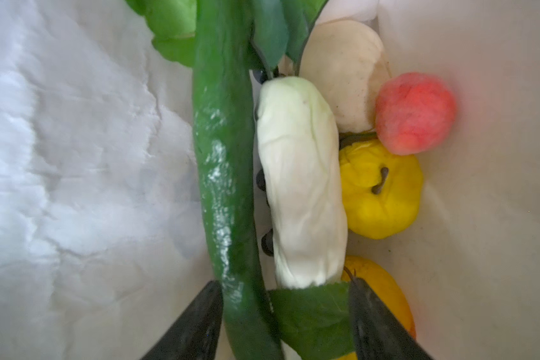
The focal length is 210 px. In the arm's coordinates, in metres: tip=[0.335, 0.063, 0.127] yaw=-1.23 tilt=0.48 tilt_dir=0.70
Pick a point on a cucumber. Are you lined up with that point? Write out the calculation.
Cucumber: pixel (223, 164)
Where the gripper would land: (289, 272)
Offset right in the image ≈ -0.024 m
Offset up in the image ≈ 0.052 m
Image right, in the arm's axes = (cos(yaw), sin(yaw)) = (cos(-1.23), sin(-1.23)) = (0.334, -0.942)
Image up, in the arm's axes = (-sin(yaw), cos(yaw)) = (0.942, 0.334)
Move = offset right × image right + offset up × image up = -0.024 × (0.334, -0.942) + 0.052 × (0.942, 0.334) = (0.041, 0.040) m
Goal = tip + move = (0.335, 0.063) + (0.041, 0.040) = (0.376, 0.103) m
Distance to move = √(0.041² + 0.040²) = 0.057 m
Lined up (within 0.02 m)? 0.057 ≥ 0.02, so no
